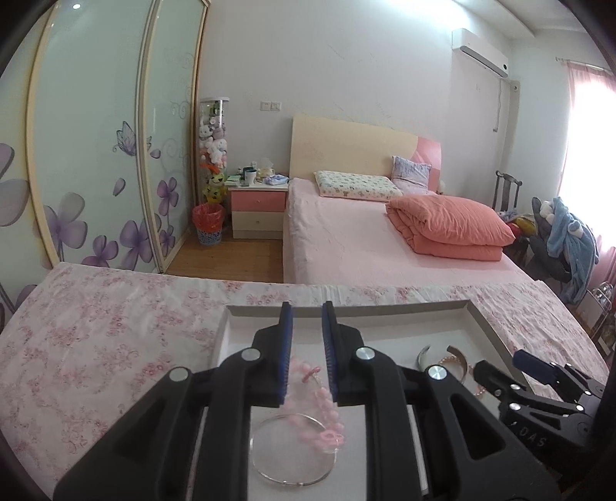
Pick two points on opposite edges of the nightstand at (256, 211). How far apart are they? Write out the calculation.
Actual span ≈ 45.5 cm
Edges: (256, 238), (258, 182)
Span in pixels = sqrt((258 - 256)^2 + (238 - 182)^2) = 56 px
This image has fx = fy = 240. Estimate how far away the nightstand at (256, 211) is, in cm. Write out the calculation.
Distance = focal length * actual span / span in pixels = 240 * 45.5 / 56 = 195.0 cm
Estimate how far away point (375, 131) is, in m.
1.85
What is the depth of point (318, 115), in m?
1.80
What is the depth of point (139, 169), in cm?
105.4
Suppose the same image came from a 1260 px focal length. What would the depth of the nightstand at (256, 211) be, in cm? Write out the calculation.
Distance = focal length * actual span / span in pixels = 1260 * 45.5 / 56 = 1023.8 cm
